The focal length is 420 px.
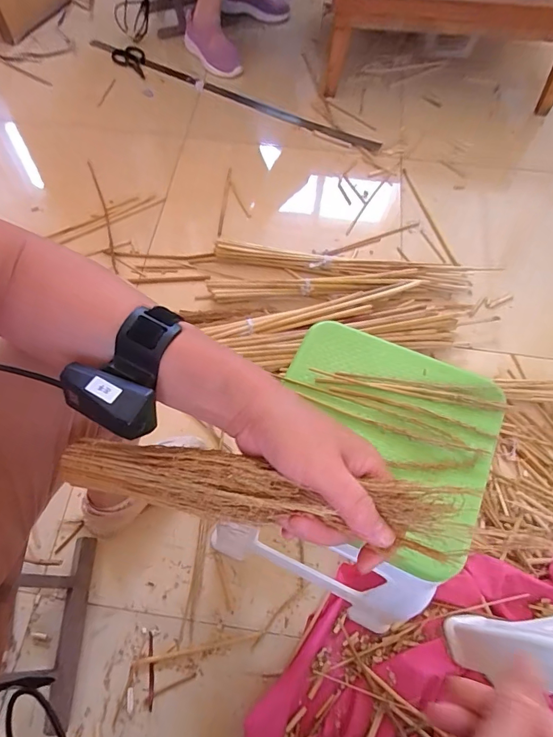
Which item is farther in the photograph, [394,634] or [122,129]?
[122,129]

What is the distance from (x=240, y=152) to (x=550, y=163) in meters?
0.824

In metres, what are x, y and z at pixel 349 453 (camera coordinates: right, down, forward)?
(0.044, 0.055, 0.256)

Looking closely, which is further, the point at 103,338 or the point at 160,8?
the point at 160,8

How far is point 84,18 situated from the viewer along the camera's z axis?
5.122 feet

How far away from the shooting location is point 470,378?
1.612 feet

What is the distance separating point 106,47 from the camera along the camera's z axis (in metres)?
1.451

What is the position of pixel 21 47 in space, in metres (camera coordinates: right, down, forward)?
(-0.824, -1.006, 1.430)

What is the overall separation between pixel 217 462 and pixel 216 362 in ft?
0.222

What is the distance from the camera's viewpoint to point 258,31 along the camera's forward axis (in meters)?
1.559

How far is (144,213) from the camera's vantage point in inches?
45.78

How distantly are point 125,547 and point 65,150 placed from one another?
129.8 cm

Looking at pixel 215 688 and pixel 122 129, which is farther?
pixel 122 129

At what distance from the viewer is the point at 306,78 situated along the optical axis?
145.7 centimetres

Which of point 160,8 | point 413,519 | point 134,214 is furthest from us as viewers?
point 160,8

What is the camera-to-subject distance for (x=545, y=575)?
0.664m

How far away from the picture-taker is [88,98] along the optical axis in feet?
4.479

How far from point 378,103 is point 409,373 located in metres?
1.226

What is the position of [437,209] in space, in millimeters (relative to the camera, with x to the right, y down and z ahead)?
(415, -401, 1204)

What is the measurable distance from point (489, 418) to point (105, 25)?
5.877 ft

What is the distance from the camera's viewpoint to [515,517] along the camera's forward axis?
0.719 meters

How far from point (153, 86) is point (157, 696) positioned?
1.582 metres

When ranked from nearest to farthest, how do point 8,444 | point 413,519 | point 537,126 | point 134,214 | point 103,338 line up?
1. point 413,519
2. point 103,338
3. point 8,444
4. point 134,214
5. point 537,126
